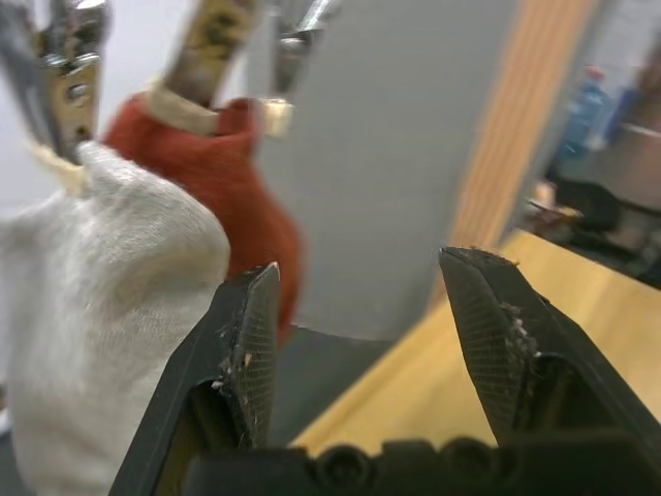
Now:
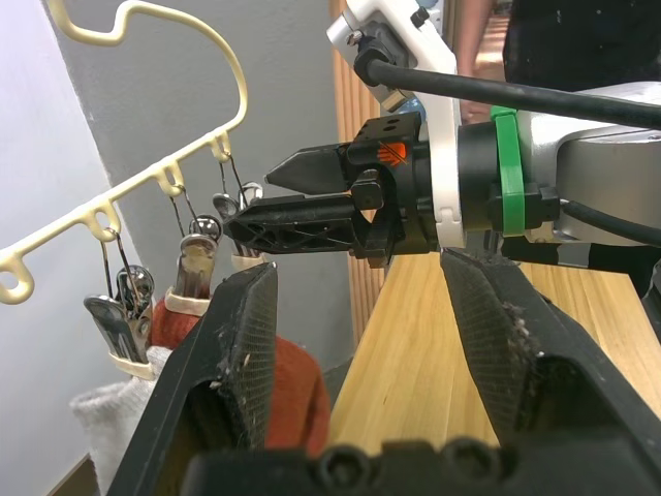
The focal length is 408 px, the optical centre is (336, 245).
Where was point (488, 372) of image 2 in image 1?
on the gripper
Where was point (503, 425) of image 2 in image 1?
on the gripper
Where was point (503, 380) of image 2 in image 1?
on the gripper
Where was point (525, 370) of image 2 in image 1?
on the gripper
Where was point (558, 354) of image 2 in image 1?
on the gripper
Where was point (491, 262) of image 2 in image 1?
on the gripper
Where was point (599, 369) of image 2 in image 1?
on the gripper
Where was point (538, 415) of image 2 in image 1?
on the gripper
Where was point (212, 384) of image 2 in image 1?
on the gripper
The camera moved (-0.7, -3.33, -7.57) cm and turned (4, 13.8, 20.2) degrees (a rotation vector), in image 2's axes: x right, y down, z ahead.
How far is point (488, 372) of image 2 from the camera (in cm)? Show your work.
In image 1: it moves with the camera, so can't triangulate
Depth by eye ≈ 7.8 cm
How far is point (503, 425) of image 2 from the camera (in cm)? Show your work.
In image 1: it moves with the camera, so can't triangulate
Depth by eye ≈ 7.3 cm
